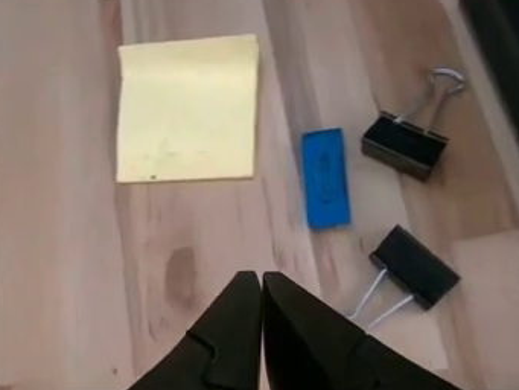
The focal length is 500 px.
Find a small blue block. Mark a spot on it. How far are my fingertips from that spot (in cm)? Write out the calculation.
Where the fingertips would meet: at (265, 290), depth: about 10.9 cm
Small blue block: at (323, 143), depth: about 23.4 cm
Forward = object depth - fingertip depth = 23.4 - 10.9 = 12.5 cm
Right of the fingertips: about 4.0 cm
Down from the fingertips: about -4.8 cm
Straight-line distance = sqrt(forward^2 + right^2 + down^2) = sqrt(12.5^2 + 4.0^2 + (-4.8)^2) = 14.0 cm
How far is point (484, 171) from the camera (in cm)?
21.2
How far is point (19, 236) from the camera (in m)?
0.280
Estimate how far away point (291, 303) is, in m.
0.086
